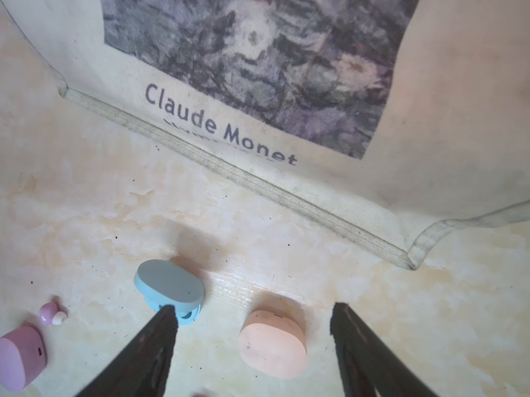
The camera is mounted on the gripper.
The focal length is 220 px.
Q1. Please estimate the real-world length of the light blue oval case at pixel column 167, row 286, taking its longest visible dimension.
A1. 2.4 inches

